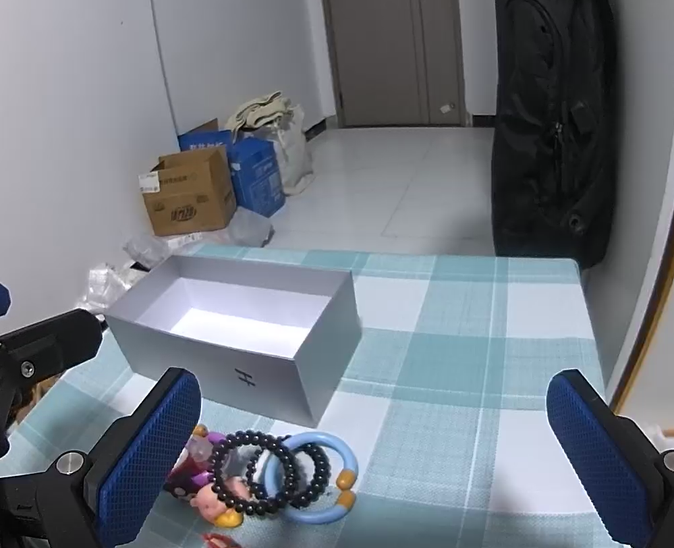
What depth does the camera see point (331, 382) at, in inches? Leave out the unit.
10.9

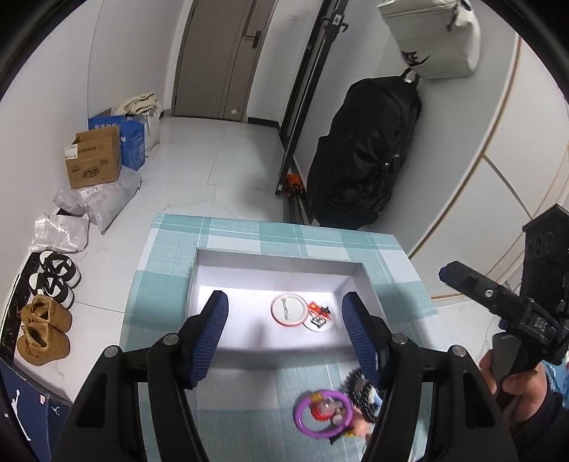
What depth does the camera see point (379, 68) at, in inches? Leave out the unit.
20.9

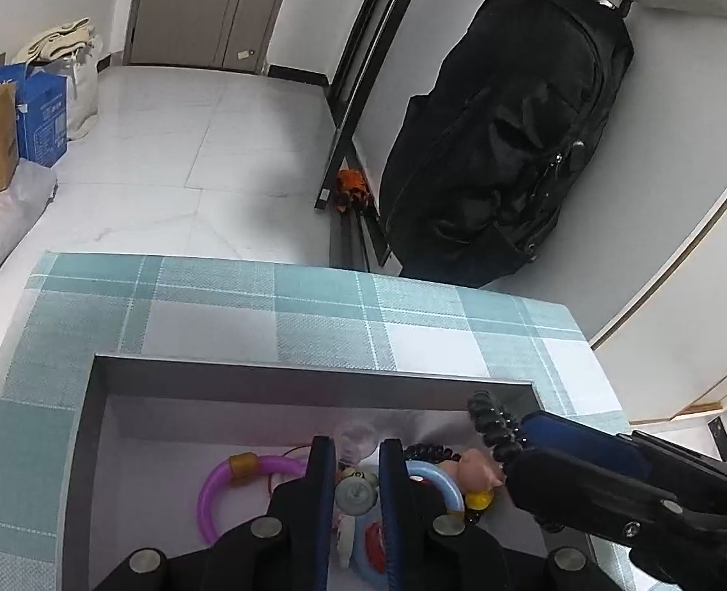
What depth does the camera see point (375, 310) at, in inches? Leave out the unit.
10.2

